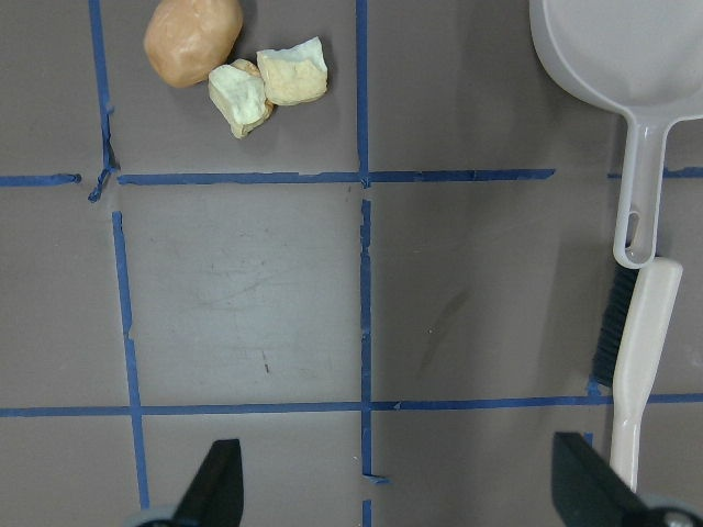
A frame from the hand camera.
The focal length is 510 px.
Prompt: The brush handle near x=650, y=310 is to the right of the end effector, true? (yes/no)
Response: Yes

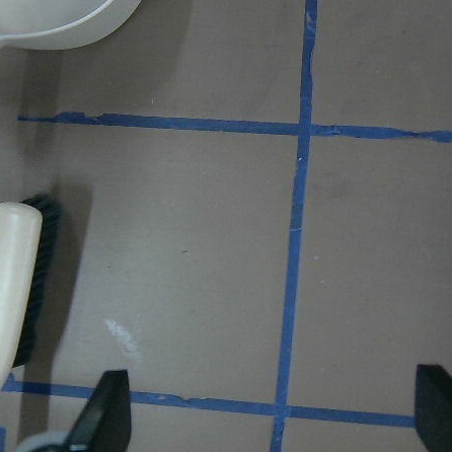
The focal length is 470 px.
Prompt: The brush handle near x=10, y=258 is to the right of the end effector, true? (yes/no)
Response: No

